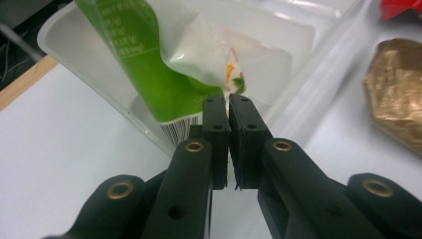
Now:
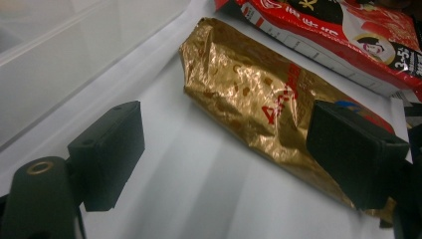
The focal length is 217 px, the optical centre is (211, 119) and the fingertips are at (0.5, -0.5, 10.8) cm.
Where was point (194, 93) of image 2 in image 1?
[384, 122]
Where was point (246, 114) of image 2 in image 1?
out of view
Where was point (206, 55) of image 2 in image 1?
[394, 83]
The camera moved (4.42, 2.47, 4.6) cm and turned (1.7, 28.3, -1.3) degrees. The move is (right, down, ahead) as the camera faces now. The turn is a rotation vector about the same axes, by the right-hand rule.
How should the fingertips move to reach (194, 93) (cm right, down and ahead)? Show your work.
In image 1: (384, 122)
Lens distortion: small
Without the rotation = (384, 122) rotated by (-1.7, -28.3, 1.3) degrees = (250, 129)
Parallax in x = 250 - 194 = 56 px
Pixels from centre = 250 - 211 = 39 px
Depth = (focal length × move right - pixels from centre × move ahead) / parallax = (217 × 4.42 - 39 × 4.6) / 56 = (959.14 - 179.4) / 56 = 779.74 / 56 = 13.9 cm
Right of the camera = (x - centre x) × depth / focal length = (194 - 211) × 13.9 / 217 = -1.1 cm
Down from the camera = (y - centre y) × depth / focal length = (93 - 119) × 13.9 / 217 = -1.7 cm
Offset = (right, down, depth) - fingertips = (-1.1, -1.7, 13.9) - (0.5, -0.5, 10.8) = (-1.6, -1.2, 3.1) cm
Would closing now pinch that exact spot? no
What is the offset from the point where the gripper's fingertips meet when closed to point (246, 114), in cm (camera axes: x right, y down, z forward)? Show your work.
In image 1: out of view, so can't triangulate
Estimated depth ≈ 13.7 cm
Right of the camera = (x - centre x) × depth / focal length = (246 - 211) × 13.7 / 217 = 2.2 cm
Down from the camera = (y - centre y) × depth / focal length = (114 - 119) × 13.7 / 217 = -0.3 cm
Offset = (right, down, depth) - fingertips = (2.2, -0.3, 13.7) - (0.5, -0.5, 10.8) = (1.7, 0.2, 2.9) cm
Would closing now pinch that exact spot? no
